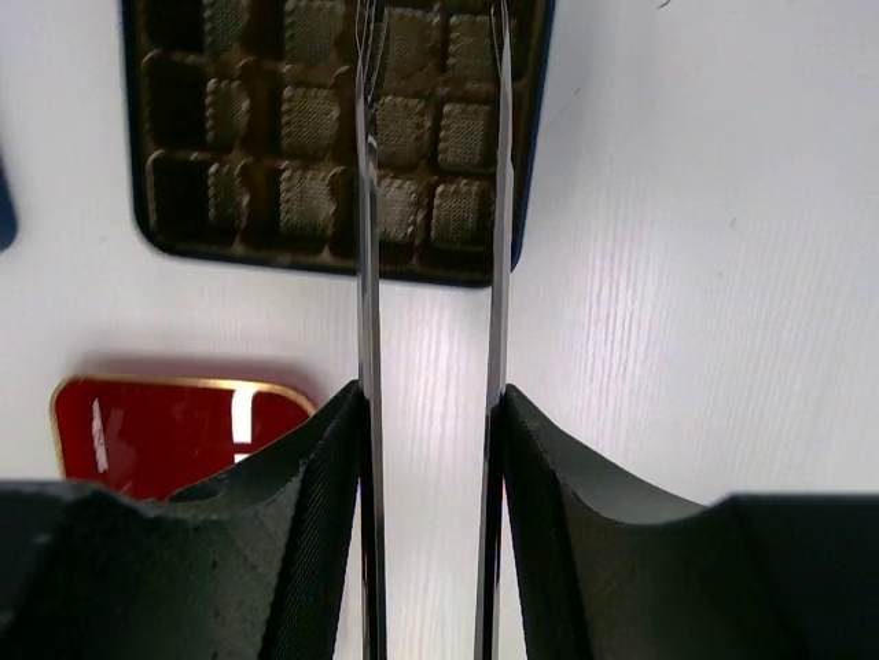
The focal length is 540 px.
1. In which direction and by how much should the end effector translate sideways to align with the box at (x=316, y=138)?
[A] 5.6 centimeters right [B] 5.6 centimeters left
B
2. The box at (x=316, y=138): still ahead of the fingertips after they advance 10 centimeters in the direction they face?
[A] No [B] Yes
B
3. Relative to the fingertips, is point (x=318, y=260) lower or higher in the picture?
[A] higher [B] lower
A
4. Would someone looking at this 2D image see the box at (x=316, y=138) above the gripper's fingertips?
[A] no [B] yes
B
